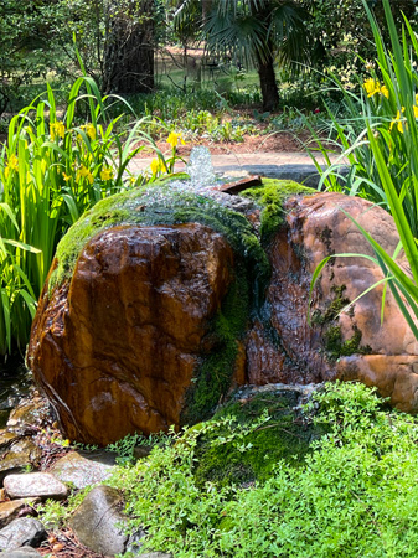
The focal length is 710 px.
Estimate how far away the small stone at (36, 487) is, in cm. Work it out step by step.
Edge pixels: (2, 485), (67, 485)
True size ≈ 26.1 cm
Size in pixels = 67 - 2 = 65 px
Distance = focal length · true size / size in pixels = 710 · 26.1 / 65 = 285.1 cm
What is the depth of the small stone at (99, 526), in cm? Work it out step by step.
Edge pixels: (103, 485), (103, 556)
True size ≈ 25.7 cm
Size in pixels = 556 - 485 = 71 px
Distance = focal length · true size / size in pixels = 710 · 25.7 / 71 = 257.0 cm
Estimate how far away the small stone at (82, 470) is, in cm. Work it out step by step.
Edge pixels: (48, 469), (113, 468)
True size ≈ 27.5 cm
Size in pixels = √((113 - 48)² + (469 - 468)²) = 65 px
Distance = focal length · true size / size in pixels = 710 · 27.5 / 65 = 300.4 cm
